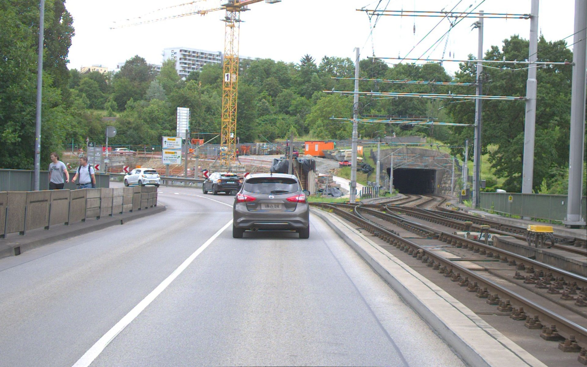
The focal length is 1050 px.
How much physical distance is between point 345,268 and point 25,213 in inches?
255

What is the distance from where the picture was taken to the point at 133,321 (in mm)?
10334

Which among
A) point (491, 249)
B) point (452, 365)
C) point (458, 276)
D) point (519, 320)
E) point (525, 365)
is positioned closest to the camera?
point (525, 365)

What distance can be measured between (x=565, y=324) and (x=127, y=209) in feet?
75.5

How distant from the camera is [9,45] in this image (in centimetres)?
3203

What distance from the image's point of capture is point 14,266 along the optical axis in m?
15.9

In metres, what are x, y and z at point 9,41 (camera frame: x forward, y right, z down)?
(32.27, -8.69, -4.22)

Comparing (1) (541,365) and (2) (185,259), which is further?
(2) (185,259)

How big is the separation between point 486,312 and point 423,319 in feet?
4.08

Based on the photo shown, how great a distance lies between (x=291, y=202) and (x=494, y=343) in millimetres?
14669

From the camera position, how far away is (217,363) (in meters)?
8.29

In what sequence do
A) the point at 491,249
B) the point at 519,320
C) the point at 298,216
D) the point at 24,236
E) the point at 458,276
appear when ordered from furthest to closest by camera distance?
the point at 298,216 → the point at 491,249 → the point at 24,236 → the point at 458,276 → the point at 519,320

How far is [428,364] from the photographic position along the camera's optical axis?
328 inches

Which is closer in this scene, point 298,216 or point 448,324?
point 448,324

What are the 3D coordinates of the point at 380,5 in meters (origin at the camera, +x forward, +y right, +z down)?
(42.95, 3.66, -7.12)

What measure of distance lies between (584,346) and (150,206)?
29.4 meters

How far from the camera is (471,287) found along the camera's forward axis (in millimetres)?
14379

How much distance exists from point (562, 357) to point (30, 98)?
82.9ft

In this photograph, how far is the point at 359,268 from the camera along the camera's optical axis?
1668cm

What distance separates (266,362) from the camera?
827 centimetres

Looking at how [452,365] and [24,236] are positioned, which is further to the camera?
[24,236]

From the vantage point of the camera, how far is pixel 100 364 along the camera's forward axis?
8.15 m

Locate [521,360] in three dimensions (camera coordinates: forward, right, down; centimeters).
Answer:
(782, 172, 134)
